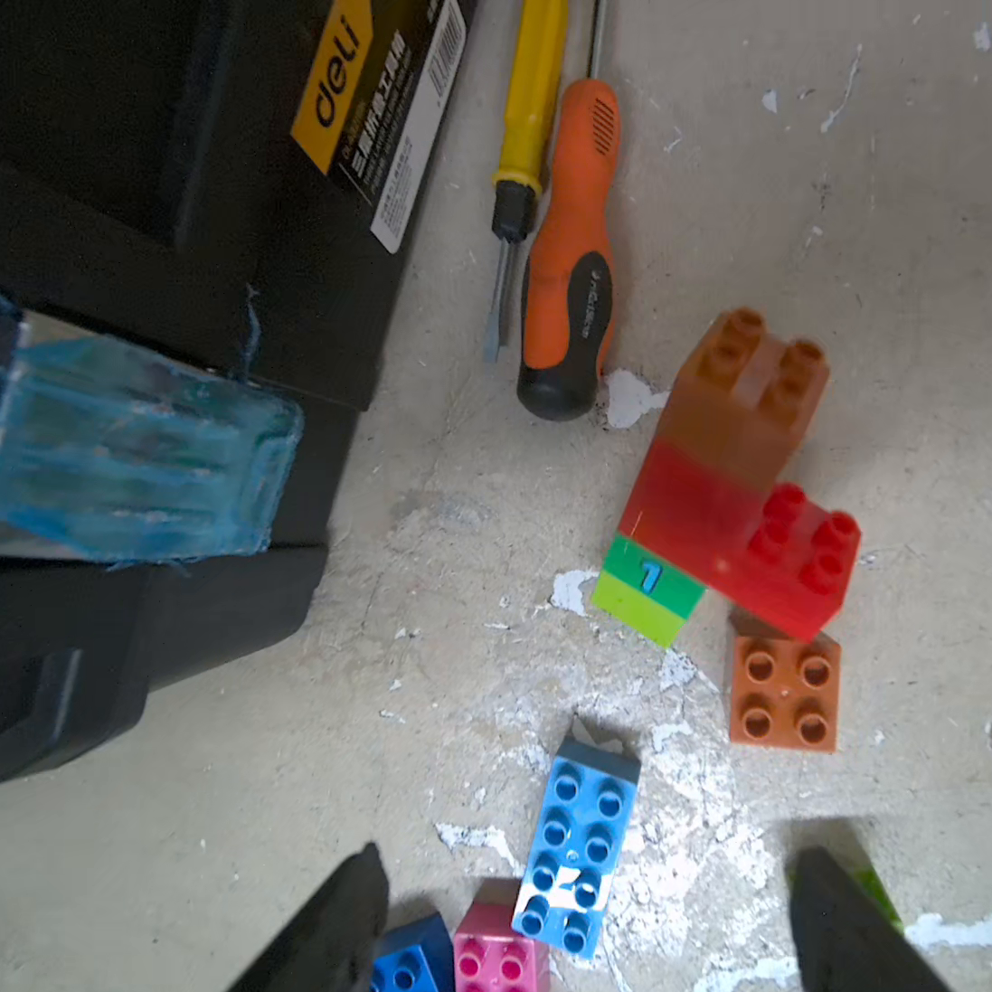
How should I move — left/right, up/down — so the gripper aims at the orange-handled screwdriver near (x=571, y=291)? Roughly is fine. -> Left: 1 centimeter; up: 7 centimeters
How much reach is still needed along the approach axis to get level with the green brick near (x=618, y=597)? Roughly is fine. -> 11 centimeters
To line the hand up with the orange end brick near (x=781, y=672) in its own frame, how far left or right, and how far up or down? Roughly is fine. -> Right: 6 centimeters; down: 3 centimeters
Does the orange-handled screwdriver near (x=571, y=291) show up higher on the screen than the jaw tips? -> Yes
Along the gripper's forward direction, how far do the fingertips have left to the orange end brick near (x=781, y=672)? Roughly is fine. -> 9 centimeters
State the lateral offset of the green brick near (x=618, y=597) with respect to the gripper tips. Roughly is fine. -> Right: 1 centimeter
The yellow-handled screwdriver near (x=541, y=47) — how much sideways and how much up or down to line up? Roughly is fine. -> Left: 2 centimeters; up: 14 centimeters
